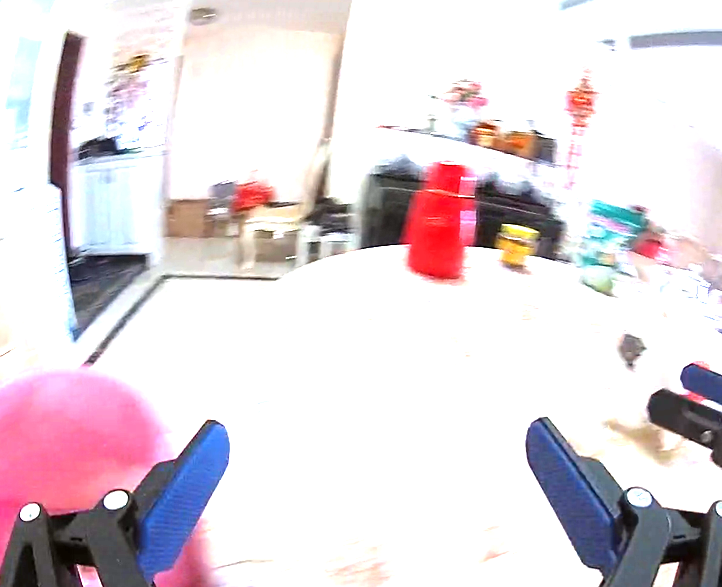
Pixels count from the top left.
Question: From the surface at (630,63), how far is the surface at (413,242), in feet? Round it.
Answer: 11 ft

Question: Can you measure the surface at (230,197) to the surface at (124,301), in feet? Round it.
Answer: 6 ft

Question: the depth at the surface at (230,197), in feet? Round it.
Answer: 12 ft

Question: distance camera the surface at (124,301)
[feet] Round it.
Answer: 7 ft

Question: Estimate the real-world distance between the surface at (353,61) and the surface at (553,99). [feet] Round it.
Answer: 6 ft

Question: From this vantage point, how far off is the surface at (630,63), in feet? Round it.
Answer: 7 ft

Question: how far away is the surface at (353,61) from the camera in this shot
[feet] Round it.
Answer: 8 ft

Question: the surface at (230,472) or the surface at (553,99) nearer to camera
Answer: the surface at (230,472)

